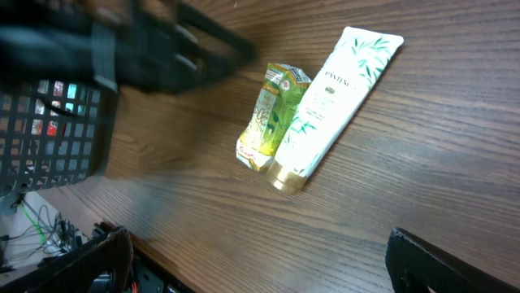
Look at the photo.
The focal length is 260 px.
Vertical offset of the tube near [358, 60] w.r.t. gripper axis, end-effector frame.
35 millimetres up

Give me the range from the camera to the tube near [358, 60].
~295 millimetres

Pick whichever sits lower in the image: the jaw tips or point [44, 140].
the jaw tips

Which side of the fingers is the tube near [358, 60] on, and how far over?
112 millimetres right

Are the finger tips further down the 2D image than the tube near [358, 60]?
yes

